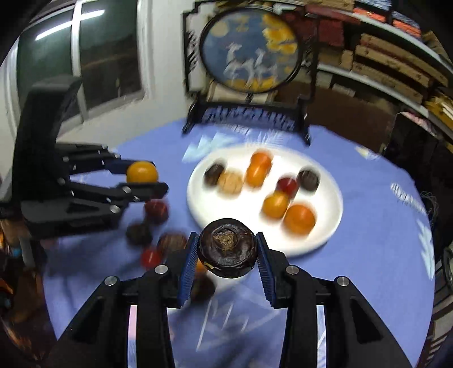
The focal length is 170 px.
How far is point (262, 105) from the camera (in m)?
0.480
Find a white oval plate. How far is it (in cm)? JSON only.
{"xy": [208, 205], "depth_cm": 27.2}
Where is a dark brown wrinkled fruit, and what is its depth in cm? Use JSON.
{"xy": [227, 249], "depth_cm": 10.6}
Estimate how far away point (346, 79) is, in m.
0.767
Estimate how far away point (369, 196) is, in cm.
29.0
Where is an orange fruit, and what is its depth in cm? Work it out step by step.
Pixel: (299, 220)
Edge pixels: (294, 233), (305, 205)
Span in pixels = √((305 − 294)² + (233 − 205)²) = 30 px
Physical span ≈ 3.9 cm
Depth = focal length × physical span / span in pixels = 170 × 3.9 / 30 = 22.1 cm
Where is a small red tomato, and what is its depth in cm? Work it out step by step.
Pixel: (288, 185)
Edge pixels: (278, 180), (297, 191)
Span in pixels = √((297 − 278)² + (191 − 180)²) = 22 px
Physical span ≈ 3.5 cm
Depth = focal length × physical span / span in pixels = 170 × 3.5 / 22 = 27.0 cm
